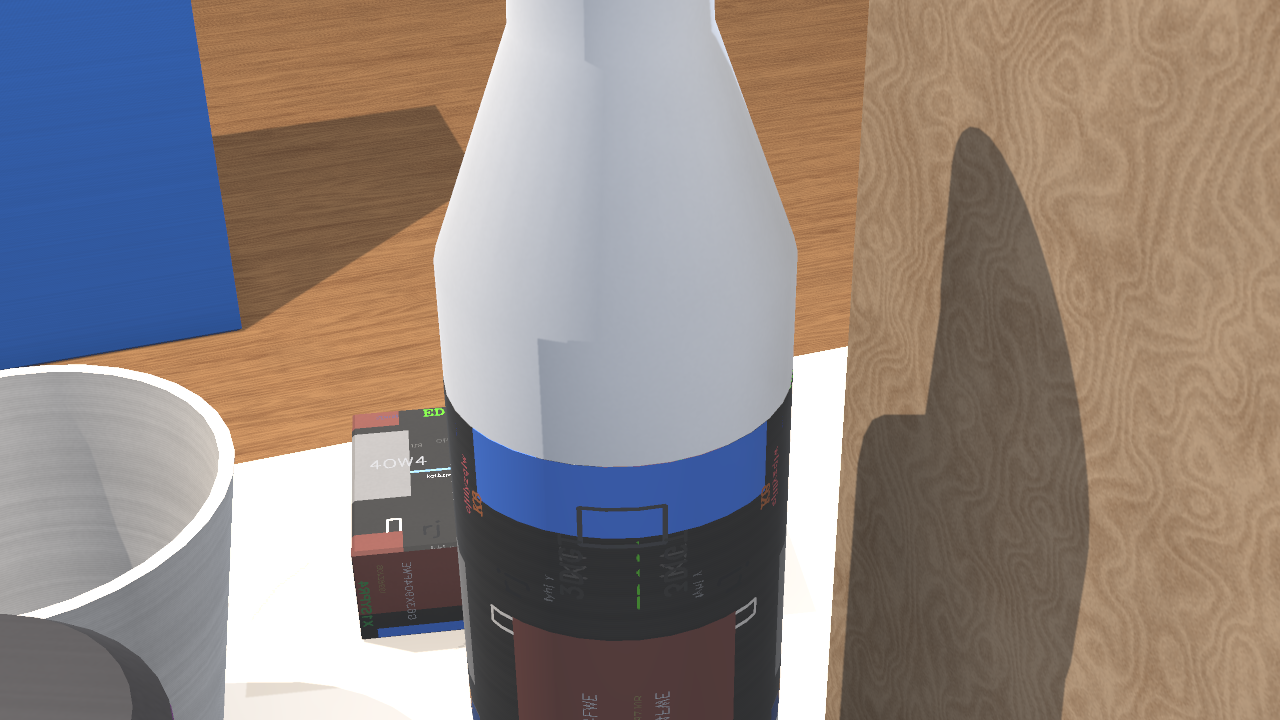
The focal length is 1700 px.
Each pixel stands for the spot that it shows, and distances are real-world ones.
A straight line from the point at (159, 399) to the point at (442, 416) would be 10 cm long.
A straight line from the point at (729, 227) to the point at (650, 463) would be 4 cm long.
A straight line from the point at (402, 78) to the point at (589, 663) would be 209 cm long.
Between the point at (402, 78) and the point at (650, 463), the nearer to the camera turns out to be the point at (650, 463).
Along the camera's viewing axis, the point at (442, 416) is 44 cm out.
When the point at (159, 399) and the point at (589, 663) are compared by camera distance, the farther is the point at (159, 399).
